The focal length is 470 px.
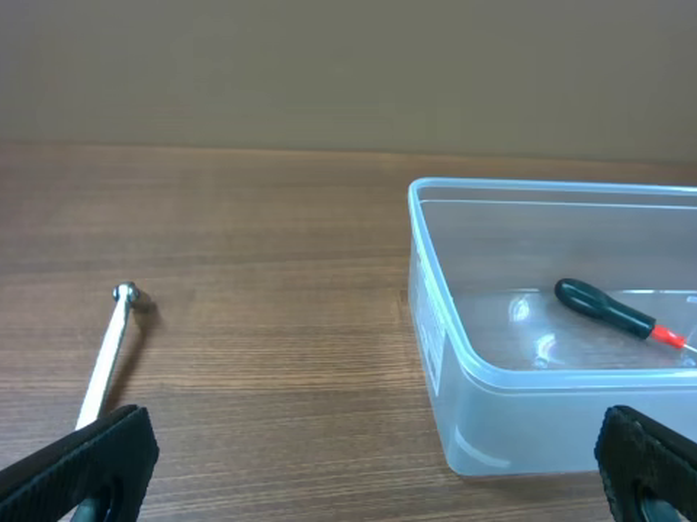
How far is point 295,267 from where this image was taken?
15.88 inches

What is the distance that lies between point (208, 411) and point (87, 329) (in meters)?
0.117

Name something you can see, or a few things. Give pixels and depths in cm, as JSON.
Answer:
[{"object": "silver wrench", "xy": [105, 361], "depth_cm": 30.1}]

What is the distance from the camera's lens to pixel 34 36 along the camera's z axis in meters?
0.524

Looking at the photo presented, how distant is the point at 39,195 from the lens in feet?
1.589

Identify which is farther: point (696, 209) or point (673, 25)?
point (673, 25)

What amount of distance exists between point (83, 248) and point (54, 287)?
5.3cm

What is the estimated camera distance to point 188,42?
530 millimetres

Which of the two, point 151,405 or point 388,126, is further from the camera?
point 388,126

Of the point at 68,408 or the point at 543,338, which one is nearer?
the point at 68,408

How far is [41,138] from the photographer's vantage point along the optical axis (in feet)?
1.921

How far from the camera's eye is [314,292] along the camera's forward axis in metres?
0.379

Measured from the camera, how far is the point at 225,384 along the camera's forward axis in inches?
11.89

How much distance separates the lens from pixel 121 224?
17.60 inches

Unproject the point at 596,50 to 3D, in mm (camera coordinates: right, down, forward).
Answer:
(298, -254, 544)

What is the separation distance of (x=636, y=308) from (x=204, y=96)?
506mm

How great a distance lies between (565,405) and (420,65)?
1.496 feet

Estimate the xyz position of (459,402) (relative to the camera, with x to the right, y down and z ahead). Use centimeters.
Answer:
(5.2, 6.6, 21.6)
